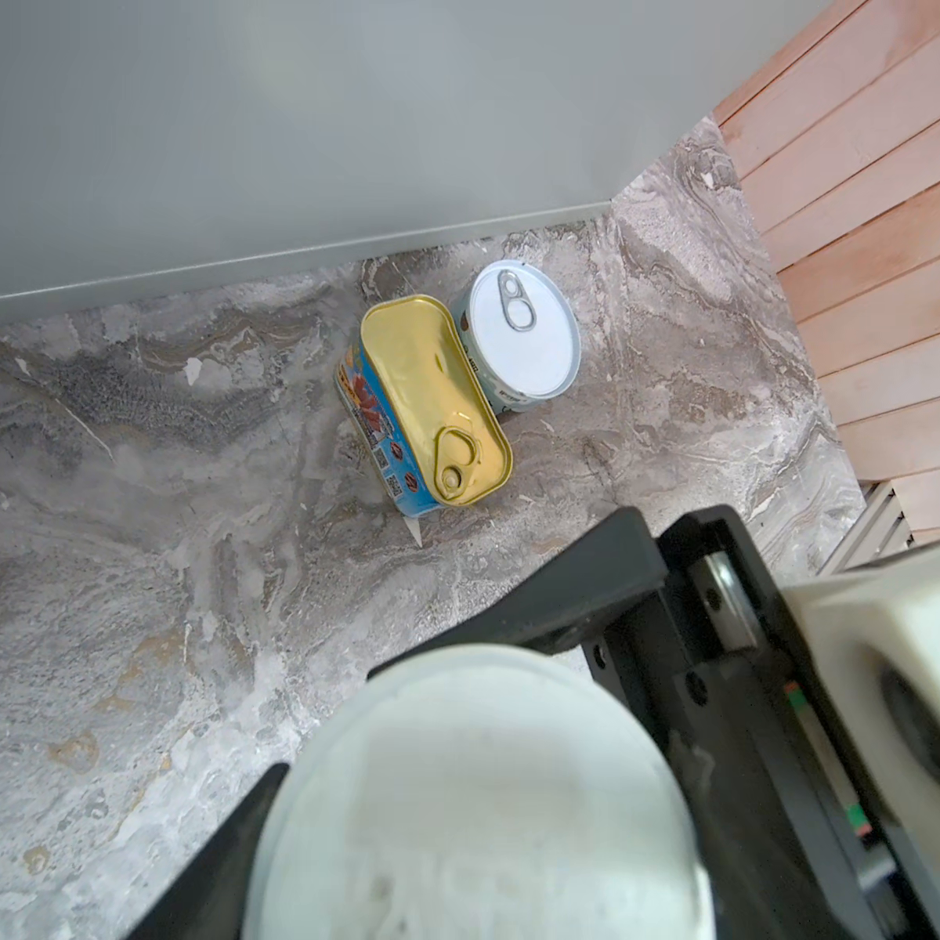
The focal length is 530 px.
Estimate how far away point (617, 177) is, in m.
0.384
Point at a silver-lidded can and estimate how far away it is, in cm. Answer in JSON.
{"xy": [512, 311], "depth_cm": 28.8}
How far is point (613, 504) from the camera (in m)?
0.388
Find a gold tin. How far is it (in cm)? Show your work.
Location: (408, 370)
Edges: (364, 431), (476, 380)
Size in the image = √((476 - 364)² + (431 - 380)²) = 123 px
Physical size ≈ 6.4 cm
Distance from the camera = focal length · physical size / size in the image = 530 · 6.4 / 123 = 27.6 cm
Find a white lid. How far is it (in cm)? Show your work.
Location: (481, 808)
Edges: (279, 792), (680, 792)
Size in the image = 680 - 279 = 401 px
Physical size ≈ 6.0 cm
Distance from the camera = focal length · physical size / size in the image = 530 · 6.0 / 401 = 7.9 cm
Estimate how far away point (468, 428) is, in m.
0.273
